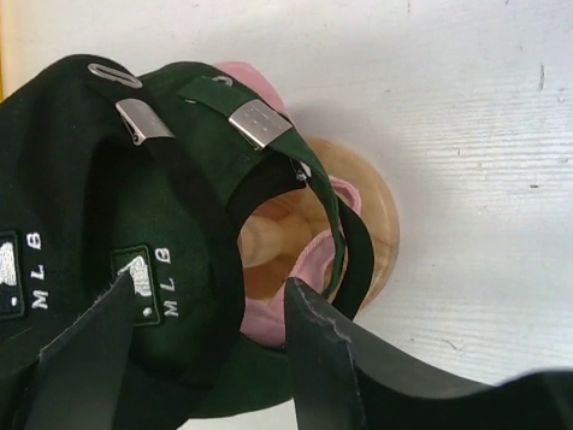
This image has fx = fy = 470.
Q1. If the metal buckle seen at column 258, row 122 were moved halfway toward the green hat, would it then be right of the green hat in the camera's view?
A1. Yes.

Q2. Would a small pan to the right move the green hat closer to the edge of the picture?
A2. Yes.

